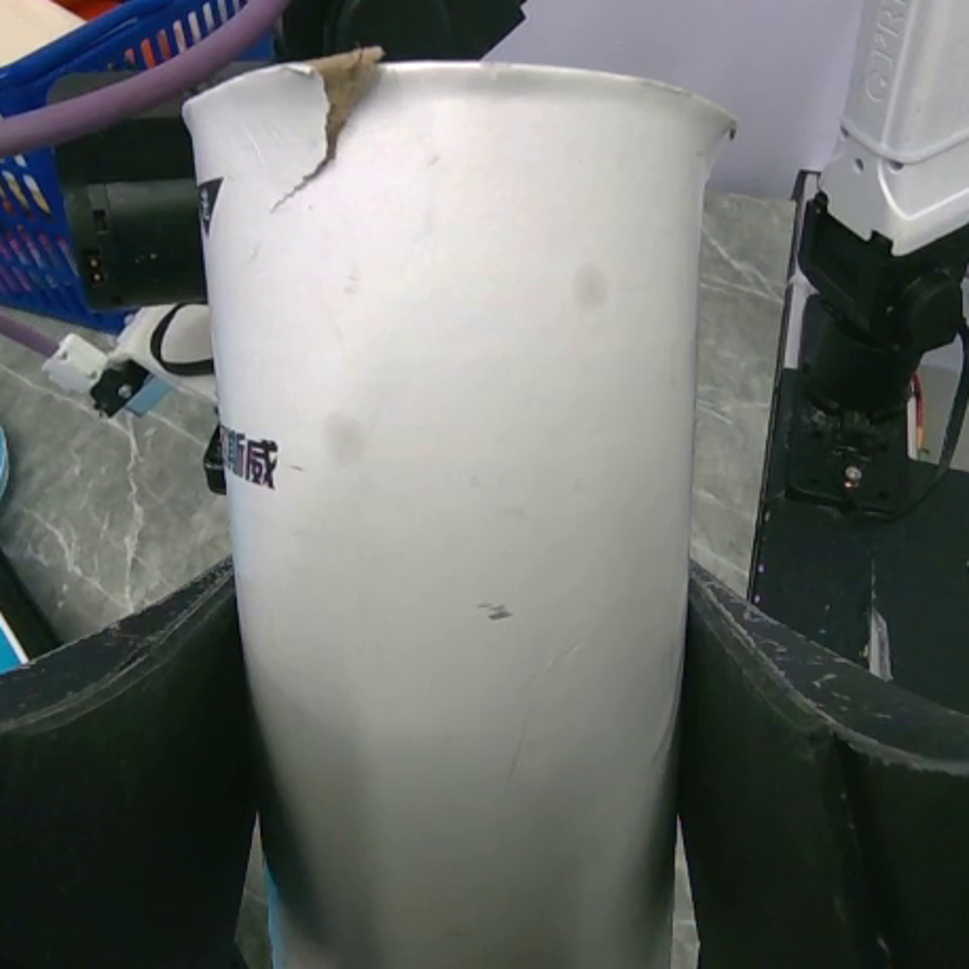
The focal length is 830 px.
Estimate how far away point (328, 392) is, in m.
0.085
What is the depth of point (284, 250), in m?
0.084
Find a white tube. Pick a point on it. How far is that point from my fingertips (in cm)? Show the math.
Where the fingertips would meet: pixel (478, 565), depth ≈ 14.9 cm
White tube: pixel (455, 303), depth ≈ 8.1 cm
Forward = object depth − fingertip depth = 8.1 − 14.9 = -6.8 cm
Right of the fingertips ≈ 0.0 cm
Down from the fingertips ≈ -3.4 cm
Total distance = √(forward² + right² + down²) = √((-6.8)² + 0.0² + (-3.4)²) = 7.6 cm
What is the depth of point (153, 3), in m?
0.491
